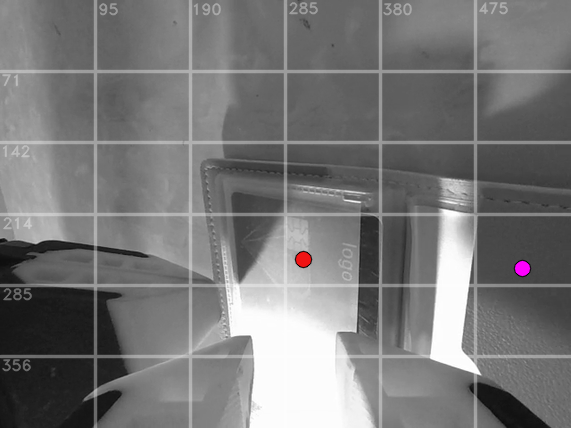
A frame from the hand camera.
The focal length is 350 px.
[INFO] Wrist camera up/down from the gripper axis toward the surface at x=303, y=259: up
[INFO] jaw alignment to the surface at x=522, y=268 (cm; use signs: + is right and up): (4.9, 3.0)
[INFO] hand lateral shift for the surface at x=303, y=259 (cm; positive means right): 0.3
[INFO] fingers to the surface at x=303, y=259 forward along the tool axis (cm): 2.6
